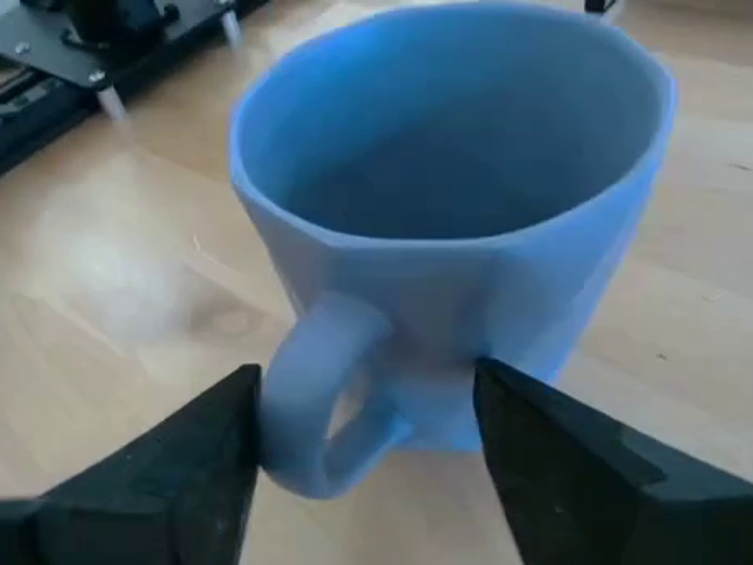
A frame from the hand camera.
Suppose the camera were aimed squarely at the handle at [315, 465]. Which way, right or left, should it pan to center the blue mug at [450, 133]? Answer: right
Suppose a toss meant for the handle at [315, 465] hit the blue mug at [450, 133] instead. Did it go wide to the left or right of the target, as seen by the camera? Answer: right
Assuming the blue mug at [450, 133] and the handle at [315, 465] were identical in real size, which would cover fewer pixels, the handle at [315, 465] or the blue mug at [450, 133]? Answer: the blue mug
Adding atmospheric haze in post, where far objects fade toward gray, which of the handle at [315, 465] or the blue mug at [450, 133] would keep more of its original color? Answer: the handle
